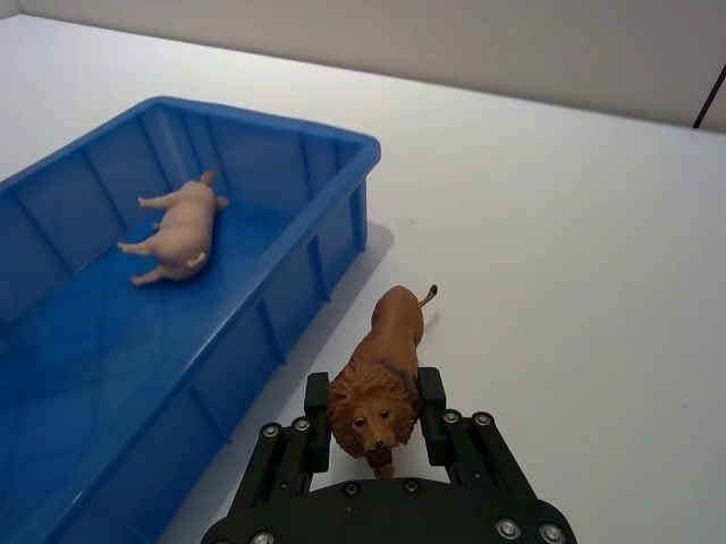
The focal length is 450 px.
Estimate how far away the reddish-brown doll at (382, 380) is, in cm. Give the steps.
Physical span: about 2.8 cm
Opposite edges: (339, 373), (415, 386)
Apparent span = sqrt((415 - 339)^2 + (386 - 373)^2) = 77 px
Depth = focal length * physical span / apparent span = 450 * 2.8 / 77 = 16.4 cm
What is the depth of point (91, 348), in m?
0.244
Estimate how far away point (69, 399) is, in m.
0.223
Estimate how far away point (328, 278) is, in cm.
25.8
